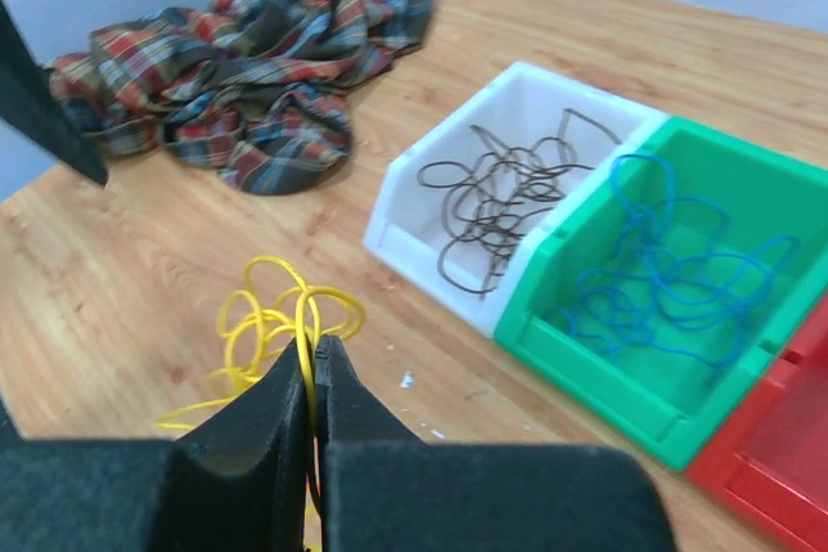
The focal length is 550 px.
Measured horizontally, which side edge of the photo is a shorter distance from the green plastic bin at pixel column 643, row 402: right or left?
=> Right.
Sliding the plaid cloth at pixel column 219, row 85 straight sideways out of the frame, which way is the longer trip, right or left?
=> Right.
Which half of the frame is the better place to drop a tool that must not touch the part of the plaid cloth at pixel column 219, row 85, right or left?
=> Right.
